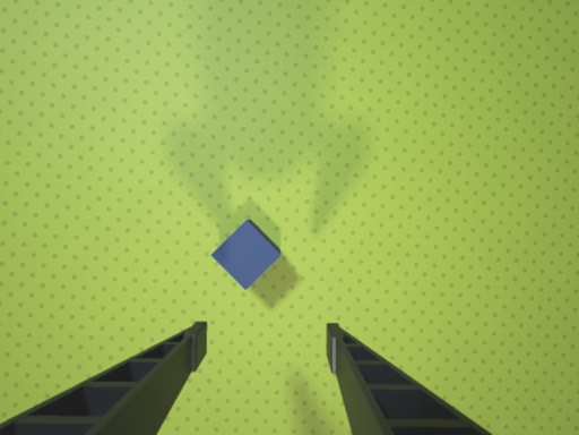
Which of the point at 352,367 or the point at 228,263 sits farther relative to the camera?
the point at 228,263

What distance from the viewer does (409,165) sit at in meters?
0.260

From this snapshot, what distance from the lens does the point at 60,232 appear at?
0.807 feet

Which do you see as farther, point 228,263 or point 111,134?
point 111,134

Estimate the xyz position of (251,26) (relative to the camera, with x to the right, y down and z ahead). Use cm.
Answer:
(-3.4, -17.3, 25.2)

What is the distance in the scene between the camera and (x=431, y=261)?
26.1 centimetres

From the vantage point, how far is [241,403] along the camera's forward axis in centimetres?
25.4

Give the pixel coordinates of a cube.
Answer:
(247, 254)

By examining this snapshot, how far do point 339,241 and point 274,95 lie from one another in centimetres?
14.6

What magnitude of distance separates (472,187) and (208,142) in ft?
0.816

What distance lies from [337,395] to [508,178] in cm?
26.0

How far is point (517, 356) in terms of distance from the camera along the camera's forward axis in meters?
0.266

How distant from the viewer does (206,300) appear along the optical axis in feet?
0.827

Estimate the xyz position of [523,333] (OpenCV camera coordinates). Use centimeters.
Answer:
(22.3, 11.1, 26.6)

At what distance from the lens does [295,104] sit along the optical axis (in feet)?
0.836

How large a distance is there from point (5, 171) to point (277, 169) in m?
0.238

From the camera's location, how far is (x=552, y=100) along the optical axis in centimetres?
26.6

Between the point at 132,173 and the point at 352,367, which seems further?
the point at 132,173
